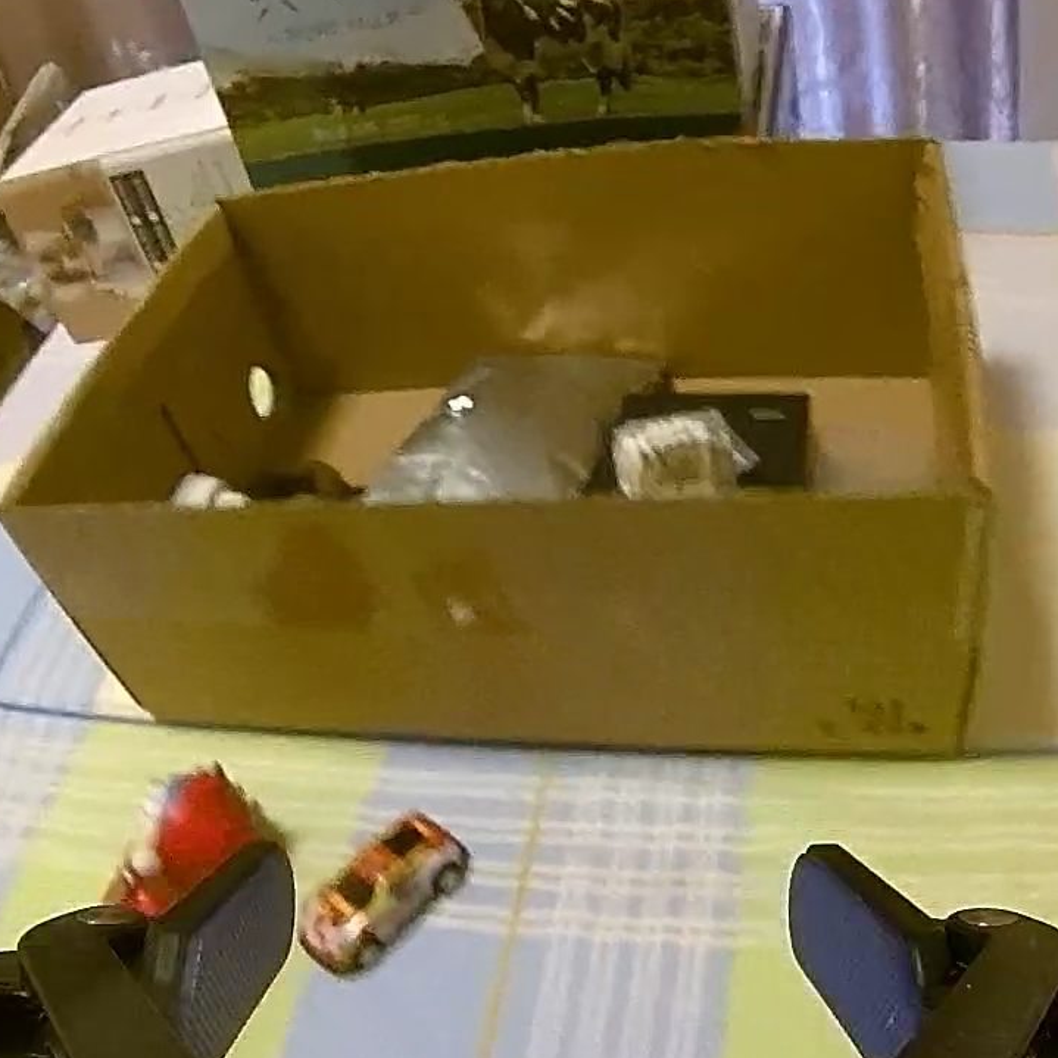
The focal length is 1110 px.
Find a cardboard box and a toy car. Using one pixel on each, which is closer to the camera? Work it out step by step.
Cardboard box: at (131, 169), depth ≈ 57.8 cm
Toy car: at (417, 860), depth ≈ 37.1 cm
Compare the depths: 37.1 < 57.8
Closer: toy car
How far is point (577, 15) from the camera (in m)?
0.461
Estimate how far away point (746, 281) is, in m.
0.477
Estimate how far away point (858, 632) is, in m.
0.323
